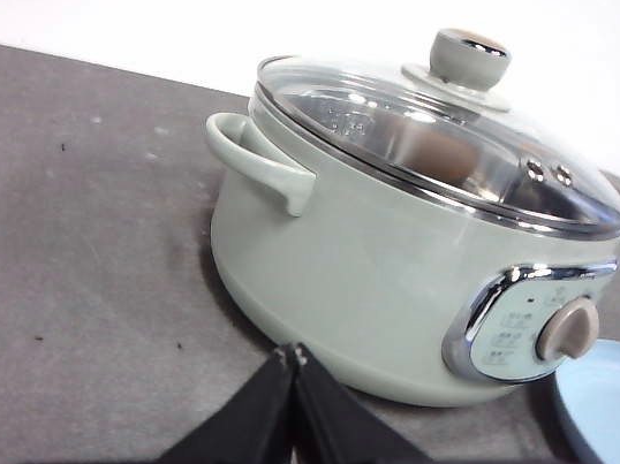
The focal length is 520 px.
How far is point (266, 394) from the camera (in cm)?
10.2
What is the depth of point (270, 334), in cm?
30.4
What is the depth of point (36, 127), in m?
0.49
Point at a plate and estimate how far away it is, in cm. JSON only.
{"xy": [604, 387], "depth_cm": 38.2}
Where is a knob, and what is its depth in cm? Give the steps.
Pixel: (568, 334)
Endpoints: (543, 359), (595, 307)
Size in the image = sqrt((595 - 543)^2 + (359 - 307)^2) = 74 px
Real size ≈ 3.7 cm
Depth = focal length * real size / size in the image = 520 * 3.7 / 74 = 26.0 cm
